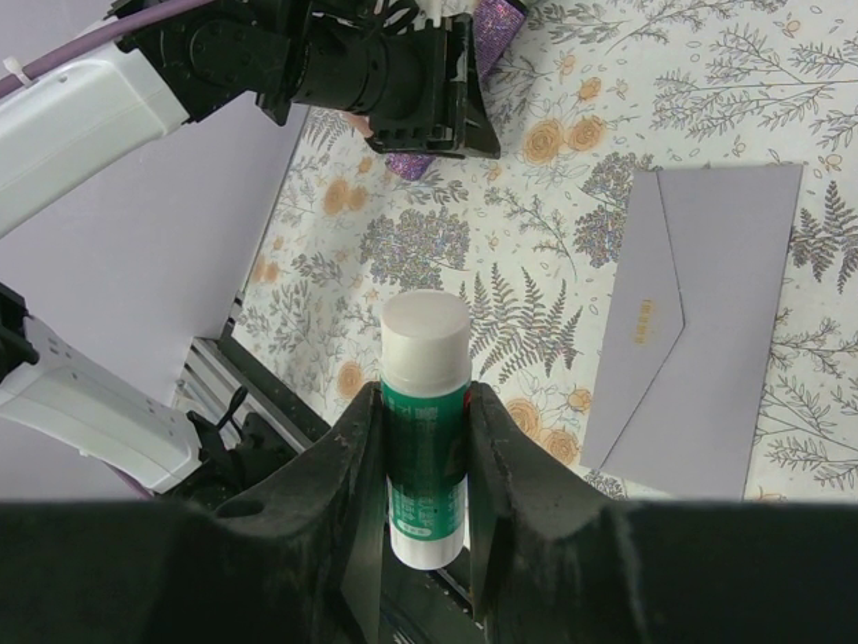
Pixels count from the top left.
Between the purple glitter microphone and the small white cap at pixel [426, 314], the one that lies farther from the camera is the purple glitter microphone.
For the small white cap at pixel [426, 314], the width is 1.7 centimetres.
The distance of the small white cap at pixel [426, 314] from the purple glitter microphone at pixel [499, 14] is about 48.5 centimetres.
